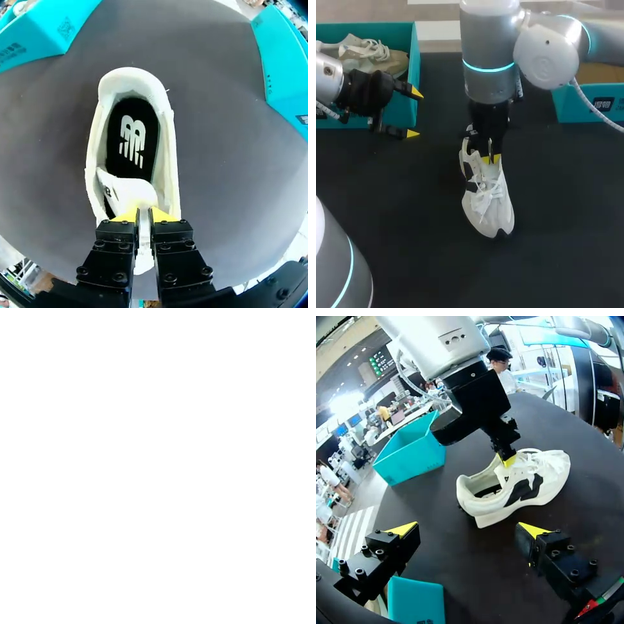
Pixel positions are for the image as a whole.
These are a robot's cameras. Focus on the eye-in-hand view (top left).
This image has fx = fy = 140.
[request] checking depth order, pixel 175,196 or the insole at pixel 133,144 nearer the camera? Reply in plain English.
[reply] Pixel 175,196, I think.
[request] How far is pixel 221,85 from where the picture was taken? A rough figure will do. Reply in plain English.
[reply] Maybe 7 in.
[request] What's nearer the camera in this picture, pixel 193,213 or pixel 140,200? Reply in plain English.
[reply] Pixel 140,200 sits closer.
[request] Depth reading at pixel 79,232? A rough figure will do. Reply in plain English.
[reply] The camera is 8 in from pixel 79,232.
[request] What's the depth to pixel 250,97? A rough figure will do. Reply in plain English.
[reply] Roughly 8 in from the viewpoint.
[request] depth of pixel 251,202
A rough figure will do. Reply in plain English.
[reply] Close to 9 in.
